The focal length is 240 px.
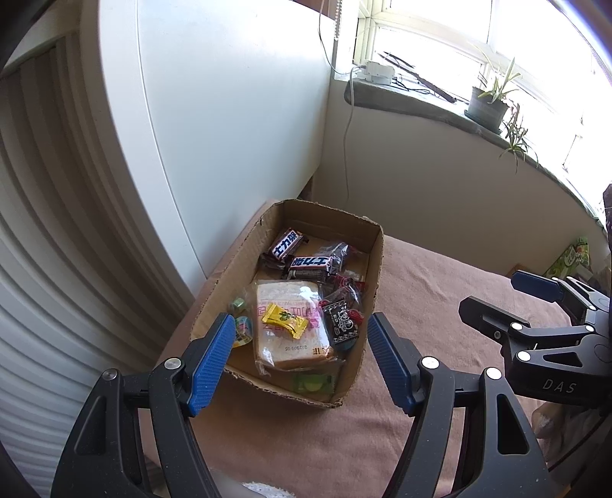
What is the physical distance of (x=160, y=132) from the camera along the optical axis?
16.6cm

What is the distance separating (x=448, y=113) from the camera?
49.5cm

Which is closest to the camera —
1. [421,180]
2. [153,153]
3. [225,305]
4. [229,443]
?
[153,153]

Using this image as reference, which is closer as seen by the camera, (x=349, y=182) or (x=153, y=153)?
(x=153, y=153)

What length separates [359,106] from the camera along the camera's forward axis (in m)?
0.59

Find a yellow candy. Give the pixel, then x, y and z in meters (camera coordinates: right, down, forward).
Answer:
(285, 320), at (-0.017, 0.069, 0.240)

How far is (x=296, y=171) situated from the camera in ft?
1.91

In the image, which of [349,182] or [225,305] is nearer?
[225,305]

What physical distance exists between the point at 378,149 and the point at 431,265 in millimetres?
460

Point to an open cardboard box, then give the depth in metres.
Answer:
[377, 264], 0.298 metres

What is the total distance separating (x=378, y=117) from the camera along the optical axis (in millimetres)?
591

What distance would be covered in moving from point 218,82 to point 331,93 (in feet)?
1.70

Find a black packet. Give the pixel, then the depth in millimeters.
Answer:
(342, 320), 254 millimeters

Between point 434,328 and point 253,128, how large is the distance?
40.9cm

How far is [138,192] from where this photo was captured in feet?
0.54

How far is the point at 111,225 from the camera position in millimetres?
254

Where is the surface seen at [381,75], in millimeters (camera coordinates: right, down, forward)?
(251, -560, 547)

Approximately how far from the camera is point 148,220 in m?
0.19

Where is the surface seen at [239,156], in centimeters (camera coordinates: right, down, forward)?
(-9.2, -14.4, 31.9)

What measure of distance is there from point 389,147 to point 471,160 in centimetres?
27.7
